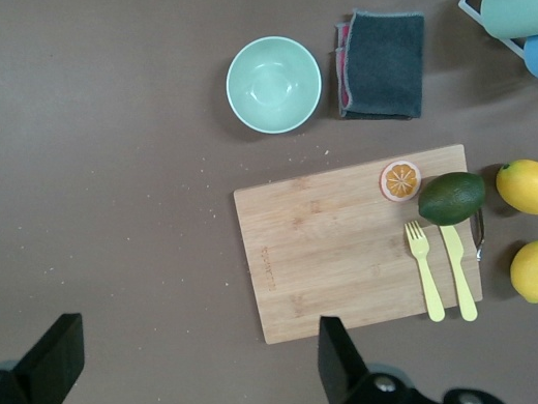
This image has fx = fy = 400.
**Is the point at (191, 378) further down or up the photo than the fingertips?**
down

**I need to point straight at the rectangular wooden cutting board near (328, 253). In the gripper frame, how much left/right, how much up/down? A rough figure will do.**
right by 15 cm and down by 9 cm

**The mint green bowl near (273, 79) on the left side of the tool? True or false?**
false

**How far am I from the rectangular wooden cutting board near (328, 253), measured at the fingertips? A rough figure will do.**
44 cm

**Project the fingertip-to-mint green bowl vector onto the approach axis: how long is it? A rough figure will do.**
40 cm

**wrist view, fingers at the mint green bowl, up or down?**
up

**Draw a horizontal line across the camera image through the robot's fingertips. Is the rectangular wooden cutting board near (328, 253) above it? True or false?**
true

